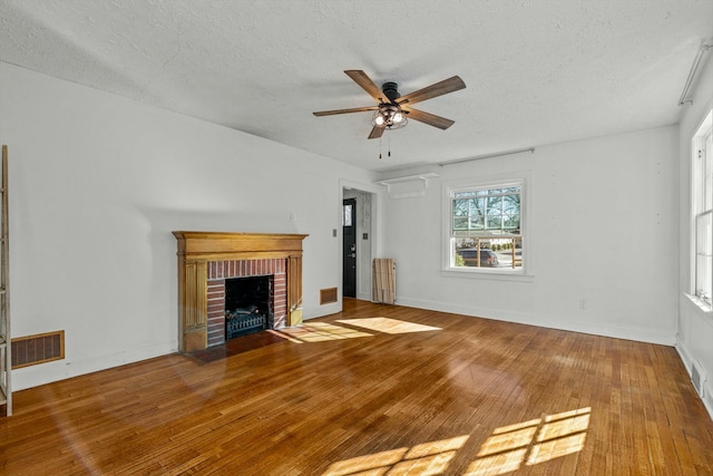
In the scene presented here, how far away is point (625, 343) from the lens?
3914mm

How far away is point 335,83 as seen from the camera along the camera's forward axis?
288 cm

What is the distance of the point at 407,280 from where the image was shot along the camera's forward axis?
6129 millimetres

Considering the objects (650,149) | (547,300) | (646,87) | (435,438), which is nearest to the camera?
(435,438)

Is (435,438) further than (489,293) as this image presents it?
No

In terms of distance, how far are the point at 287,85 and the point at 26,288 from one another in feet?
8.80

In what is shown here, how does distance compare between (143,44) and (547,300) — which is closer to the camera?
(143,44)

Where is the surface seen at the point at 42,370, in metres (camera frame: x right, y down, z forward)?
(-2.54, 1.07, 2.74)

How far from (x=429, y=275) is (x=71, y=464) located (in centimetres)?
495

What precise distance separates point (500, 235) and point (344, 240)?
125 inches

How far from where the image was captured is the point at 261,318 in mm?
4449

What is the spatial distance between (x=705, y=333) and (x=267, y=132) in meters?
4.58

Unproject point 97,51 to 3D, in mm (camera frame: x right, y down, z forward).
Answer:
(-1866, -1340, 2432)

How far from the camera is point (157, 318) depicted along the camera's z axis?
3432mm

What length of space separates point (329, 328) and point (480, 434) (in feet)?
8.89

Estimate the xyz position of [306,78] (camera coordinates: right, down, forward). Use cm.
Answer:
(-41, -133, 281)

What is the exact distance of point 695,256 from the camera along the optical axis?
10.4 feet

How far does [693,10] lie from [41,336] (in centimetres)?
505

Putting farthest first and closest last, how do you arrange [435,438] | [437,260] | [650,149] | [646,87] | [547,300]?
[437,260]
[547,300]
[650,149]
[646,87]
[435,438]

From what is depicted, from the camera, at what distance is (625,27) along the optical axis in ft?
6.97

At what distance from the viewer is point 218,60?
8.38 ft

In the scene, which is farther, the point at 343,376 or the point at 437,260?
the point at 437,260

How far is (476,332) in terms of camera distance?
4336mm
